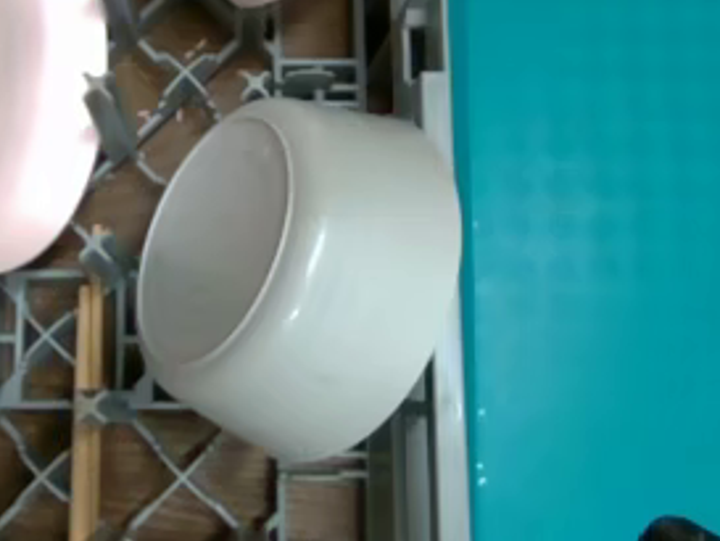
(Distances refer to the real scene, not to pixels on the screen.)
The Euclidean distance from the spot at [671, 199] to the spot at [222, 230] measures 22.1 cm.
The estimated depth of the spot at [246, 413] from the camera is 24.4 cm.
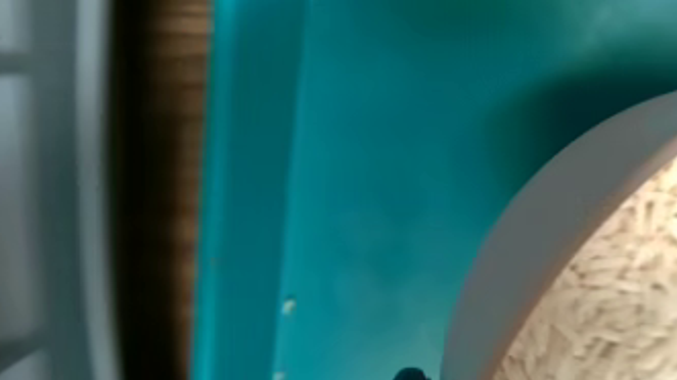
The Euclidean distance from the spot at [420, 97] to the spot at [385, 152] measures 1.6 cm.
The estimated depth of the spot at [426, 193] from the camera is 15.9 cm.
